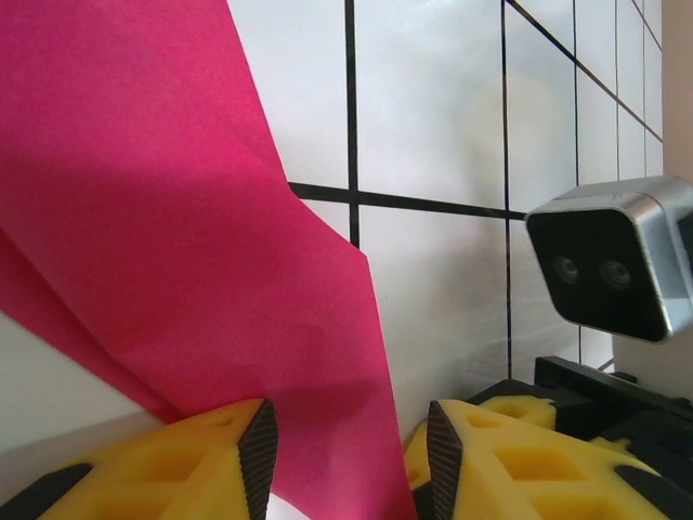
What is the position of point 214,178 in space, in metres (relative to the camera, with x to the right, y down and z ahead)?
(-0.025, -0.016, 0.082)

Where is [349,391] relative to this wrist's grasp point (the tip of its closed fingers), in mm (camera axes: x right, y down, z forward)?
(0, -3, 11)

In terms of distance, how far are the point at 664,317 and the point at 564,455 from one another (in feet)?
0.23

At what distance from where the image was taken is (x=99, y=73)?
0.07 metres

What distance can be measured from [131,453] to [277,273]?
4.2 cm

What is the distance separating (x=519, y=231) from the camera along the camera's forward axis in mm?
203

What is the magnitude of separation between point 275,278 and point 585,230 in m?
0.09

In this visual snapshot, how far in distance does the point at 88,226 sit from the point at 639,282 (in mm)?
129

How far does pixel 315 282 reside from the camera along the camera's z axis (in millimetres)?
97

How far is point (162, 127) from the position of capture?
0.251 ft

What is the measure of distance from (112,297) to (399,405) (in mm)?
95

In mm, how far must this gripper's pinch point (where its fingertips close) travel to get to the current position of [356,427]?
17

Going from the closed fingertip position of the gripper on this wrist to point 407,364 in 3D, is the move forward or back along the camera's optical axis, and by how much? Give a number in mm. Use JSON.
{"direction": "forward", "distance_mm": 47}

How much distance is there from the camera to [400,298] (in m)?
0.14

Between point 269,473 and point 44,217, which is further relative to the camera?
point 269,473

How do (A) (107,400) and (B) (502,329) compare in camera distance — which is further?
(B) (502,329)

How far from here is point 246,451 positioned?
7.3 cm

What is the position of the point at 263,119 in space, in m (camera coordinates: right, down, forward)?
(-0.019, -0.033, 0.099)

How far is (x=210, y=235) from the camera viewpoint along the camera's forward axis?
82 millimetres

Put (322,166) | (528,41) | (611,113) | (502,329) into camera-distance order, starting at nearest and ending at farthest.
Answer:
(322,166)
(502,329)
(528,41)
(611,113)

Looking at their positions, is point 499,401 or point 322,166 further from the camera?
point 499,401

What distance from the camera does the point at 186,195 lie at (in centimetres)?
7.9

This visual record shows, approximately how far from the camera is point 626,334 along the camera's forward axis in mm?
125

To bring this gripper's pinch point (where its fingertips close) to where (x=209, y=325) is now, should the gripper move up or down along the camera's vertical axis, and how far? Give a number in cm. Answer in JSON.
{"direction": "up", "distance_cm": 2.2}

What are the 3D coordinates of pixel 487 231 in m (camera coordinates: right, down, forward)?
(0.061, -0.013, 0.181)

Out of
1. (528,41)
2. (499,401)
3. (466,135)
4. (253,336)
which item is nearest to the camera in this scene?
(253,336)

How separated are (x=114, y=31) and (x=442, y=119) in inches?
4.44
